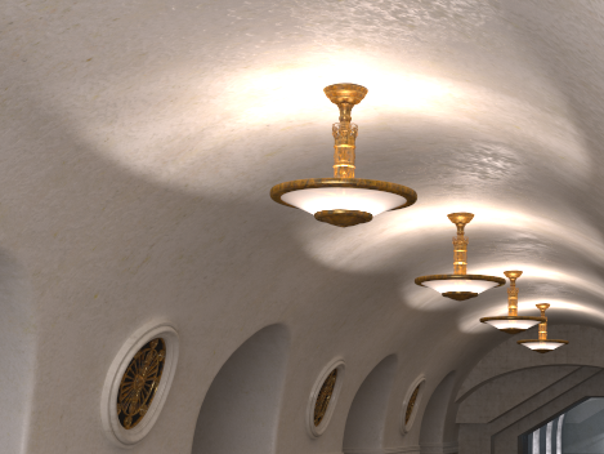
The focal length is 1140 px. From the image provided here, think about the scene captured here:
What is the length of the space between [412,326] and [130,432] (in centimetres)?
878

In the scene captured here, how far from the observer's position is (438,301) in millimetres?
18160

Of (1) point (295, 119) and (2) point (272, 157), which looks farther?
(2) point (272, 157)

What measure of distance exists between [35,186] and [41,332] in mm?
1582

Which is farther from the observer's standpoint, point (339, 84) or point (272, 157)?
point (272, 157)

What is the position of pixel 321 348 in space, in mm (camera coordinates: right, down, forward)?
(256, 1630, 15333)

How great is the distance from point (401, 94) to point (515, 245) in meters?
6.91

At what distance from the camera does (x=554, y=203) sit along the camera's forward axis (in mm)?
10574

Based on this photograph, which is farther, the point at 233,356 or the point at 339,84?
the point at 233,356

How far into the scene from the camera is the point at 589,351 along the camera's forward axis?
84.6ft

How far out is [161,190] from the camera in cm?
893

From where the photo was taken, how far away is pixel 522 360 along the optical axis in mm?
26230

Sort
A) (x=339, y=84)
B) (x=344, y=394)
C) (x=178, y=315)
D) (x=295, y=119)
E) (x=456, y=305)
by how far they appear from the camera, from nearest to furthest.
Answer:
(x=339, y=84)
(x=295, y=119)
(x=178, y=315)
(x=344, y=394)
(x=456, y=305)

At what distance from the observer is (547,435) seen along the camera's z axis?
5351 cm

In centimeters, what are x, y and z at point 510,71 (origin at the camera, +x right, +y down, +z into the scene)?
(120, -89, 657)

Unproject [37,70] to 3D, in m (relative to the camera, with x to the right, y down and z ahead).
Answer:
(-1.45, -0.86, 6.69)

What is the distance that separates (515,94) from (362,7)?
127cm

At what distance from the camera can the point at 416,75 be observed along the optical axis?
24.5ft

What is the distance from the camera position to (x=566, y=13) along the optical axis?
4872 millimetres

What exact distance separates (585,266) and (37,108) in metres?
9.22

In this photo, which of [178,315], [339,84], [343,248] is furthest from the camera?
[343,248]

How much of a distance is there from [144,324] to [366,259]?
4.02 metres

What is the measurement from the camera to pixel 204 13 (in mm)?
6586
